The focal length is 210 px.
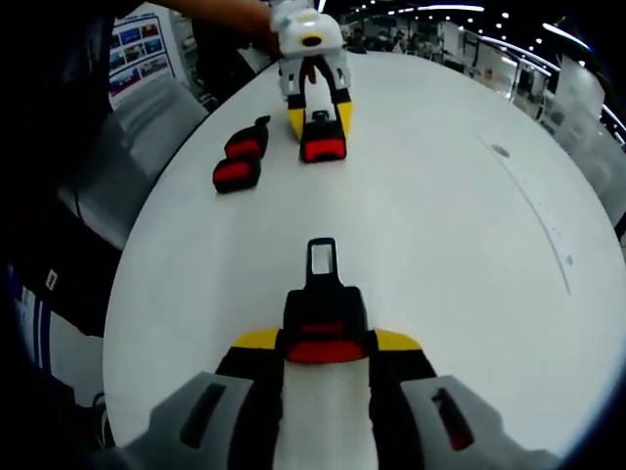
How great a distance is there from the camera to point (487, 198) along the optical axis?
0.172m

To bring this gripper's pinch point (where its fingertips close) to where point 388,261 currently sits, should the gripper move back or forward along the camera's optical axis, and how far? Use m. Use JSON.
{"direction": "forward", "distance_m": 0.023}

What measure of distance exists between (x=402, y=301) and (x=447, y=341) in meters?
0.046

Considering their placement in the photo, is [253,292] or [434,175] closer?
[253,292]

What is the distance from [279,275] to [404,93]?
480 mm

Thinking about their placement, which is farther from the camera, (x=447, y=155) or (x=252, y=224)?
(x=447, y=155)

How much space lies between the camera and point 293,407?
0.325 feet

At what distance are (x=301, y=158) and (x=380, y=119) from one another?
155 millimetres

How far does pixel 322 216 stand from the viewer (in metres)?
0.179

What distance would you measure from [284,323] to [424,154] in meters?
0.242

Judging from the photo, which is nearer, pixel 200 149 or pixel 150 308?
pixel 150 308

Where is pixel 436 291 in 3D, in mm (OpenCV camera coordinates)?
(85, 37, 131)

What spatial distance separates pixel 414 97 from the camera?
1.139ft

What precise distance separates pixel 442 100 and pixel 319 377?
1.858ft

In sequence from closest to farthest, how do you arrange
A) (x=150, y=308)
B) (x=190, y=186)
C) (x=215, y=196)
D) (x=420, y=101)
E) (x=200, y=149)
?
(x=150, y=308), (x=215, y=196), (x=190, y=186), (x=200, y=149), (x=420, y=101)

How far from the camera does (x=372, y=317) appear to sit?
0.128 meters

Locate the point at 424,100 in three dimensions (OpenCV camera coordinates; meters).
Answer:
(0.231, -0.311, 0.338)

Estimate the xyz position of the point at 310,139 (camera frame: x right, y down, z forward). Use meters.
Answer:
(-0.011, -0.106, 0.200)

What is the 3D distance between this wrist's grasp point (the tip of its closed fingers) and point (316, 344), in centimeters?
2.6

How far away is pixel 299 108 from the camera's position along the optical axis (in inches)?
8.65

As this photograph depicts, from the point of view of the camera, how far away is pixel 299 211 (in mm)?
185

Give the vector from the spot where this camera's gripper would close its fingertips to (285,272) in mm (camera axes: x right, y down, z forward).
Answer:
(-31, -37, 28)

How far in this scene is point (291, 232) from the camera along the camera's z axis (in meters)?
0.173

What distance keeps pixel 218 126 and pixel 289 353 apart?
0.442 meters

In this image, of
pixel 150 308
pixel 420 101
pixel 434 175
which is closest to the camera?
pixel 150 308

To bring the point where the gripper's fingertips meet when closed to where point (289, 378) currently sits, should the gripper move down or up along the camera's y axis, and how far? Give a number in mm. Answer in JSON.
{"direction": "down", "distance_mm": 28}

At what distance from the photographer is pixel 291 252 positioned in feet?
0.535
